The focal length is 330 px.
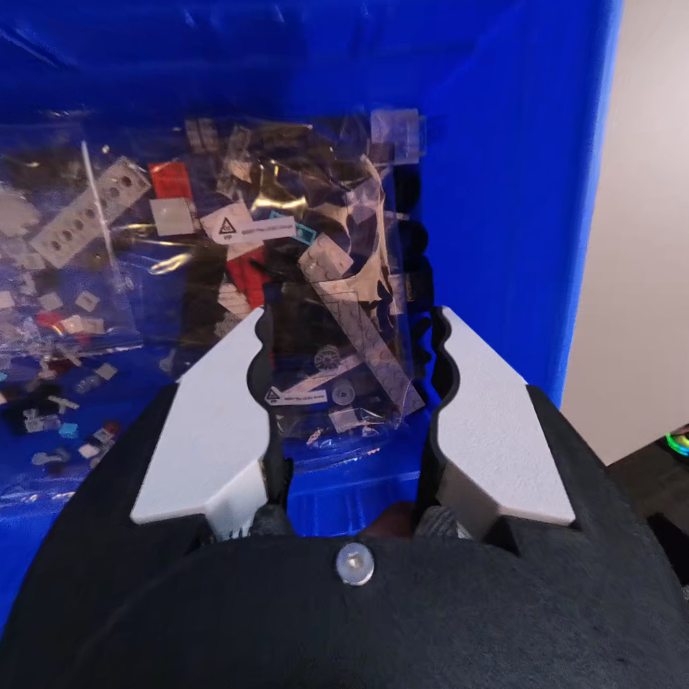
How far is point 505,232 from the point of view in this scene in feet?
0.39

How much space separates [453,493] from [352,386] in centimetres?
13.2

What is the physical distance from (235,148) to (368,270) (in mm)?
84

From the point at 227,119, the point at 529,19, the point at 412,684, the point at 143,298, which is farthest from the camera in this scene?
the point at 143,298

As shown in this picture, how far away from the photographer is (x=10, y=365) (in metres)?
0.18

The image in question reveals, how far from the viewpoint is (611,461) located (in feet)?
0.89

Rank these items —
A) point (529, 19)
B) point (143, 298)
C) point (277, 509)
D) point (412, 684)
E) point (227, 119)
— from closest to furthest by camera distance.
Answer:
point (412, 684) → point (277, 509) → point (529, 19) → point (227, 119) → point (143, 298)

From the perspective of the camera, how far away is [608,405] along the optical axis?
247 millimetres

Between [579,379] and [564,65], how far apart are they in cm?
21.4

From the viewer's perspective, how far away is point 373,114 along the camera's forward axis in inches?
6.10

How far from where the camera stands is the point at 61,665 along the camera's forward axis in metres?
0.04

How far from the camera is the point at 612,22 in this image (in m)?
0.07

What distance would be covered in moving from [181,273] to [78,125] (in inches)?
2.77

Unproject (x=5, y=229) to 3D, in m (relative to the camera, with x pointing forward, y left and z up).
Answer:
(0.163, 0.162, 0.055)

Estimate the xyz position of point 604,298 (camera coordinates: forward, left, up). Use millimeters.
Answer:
(212, -174, 30)

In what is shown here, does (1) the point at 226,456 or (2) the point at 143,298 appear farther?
(2) the point at 143,298

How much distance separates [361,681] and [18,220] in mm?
222

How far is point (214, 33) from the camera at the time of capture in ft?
0.31

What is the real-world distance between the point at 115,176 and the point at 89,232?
0.107 feet

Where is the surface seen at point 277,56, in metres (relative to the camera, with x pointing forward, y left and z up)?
(0.108, 0.022, 0.095)

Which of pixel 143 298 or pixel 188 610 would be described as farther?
pixel 143 298

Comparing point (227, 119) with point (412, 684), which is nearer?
point (412, 684)

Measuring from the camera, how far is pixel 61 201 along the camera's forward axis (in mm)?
159
